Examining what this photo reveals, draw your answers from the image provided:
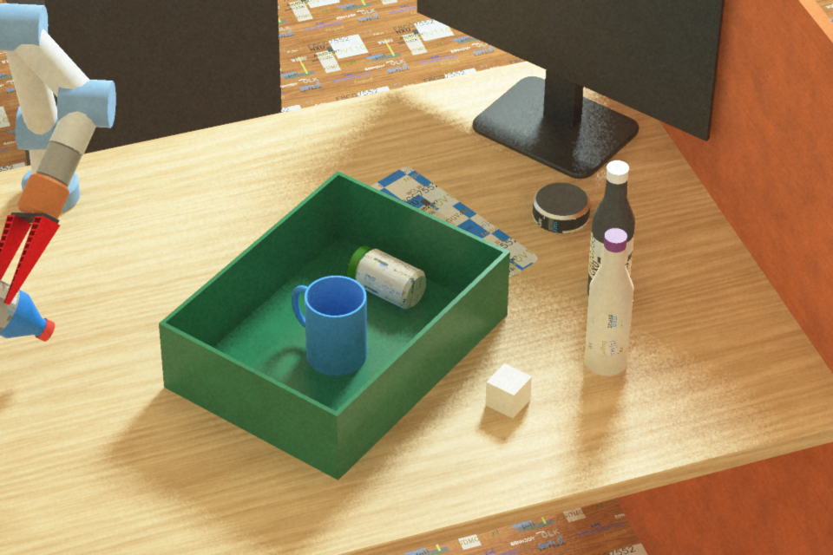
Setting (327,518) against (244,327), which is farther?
(244,327)

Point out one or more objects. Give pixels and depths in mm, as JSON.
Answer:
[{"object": "bottle", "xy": [609, 310], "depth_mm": 3378}, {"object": "jar", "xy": [387, 277], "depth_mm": 3526}]

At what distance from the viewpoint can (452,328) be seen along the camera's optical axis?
11.201 feet

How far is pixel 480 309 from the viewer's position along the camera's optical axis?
346.5 centimetres

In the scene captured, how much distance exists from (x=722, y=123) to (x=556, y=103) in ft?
1.009

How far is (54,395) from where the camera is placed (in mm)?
3423

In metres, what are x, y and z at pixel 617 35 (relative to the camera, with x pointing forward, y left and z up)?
(3.672, -0.295, 0.355)

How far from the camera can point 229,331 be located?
351.3 cm

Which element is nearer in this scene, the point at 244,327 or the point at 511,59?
the point at 244,327

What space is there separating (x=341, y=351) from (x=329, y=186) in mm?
285

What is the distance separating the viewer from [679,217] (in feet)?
12.186

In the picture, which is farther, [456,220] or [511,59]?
[511,59]

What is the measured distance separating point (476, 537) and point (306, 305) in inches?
45.06

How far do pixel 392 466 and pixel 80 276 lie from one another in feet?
1.934

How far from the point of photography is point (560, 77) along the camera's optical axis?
12.493ft

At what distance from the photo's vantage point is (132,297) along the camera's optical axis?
3.572 m

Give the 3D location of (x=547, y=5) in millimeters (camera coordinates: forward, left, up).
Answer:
(3727, -195, 406)

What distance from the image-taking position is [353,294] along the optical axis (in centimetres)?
344.9
